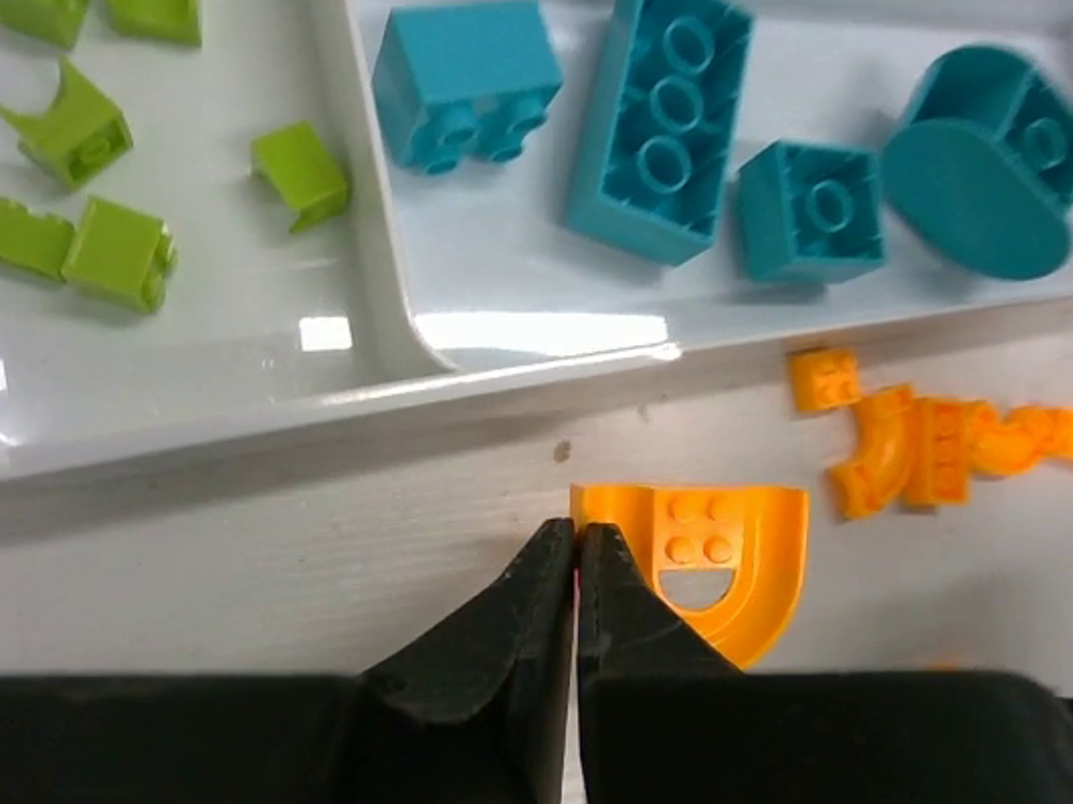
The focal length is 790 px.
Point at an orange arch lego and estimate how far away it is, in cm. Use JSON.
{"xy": [746, 532], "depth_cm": 15.8}
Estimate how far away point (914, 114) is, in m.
0.217
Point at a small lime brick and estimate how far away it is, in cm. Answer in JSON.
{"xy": [122, 259], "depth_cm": 14.6}
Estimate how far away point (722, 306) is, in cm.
21.4
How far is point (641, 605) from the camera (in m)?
0.100
